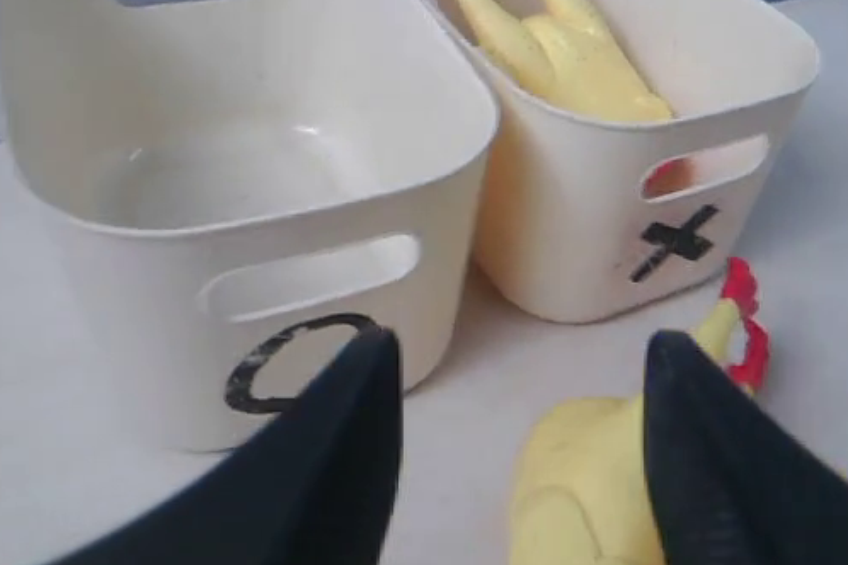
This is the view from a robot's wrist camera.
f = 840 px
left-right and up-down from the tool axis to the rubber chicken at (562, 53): Right by 2.5 cm and down by 3.9 cm
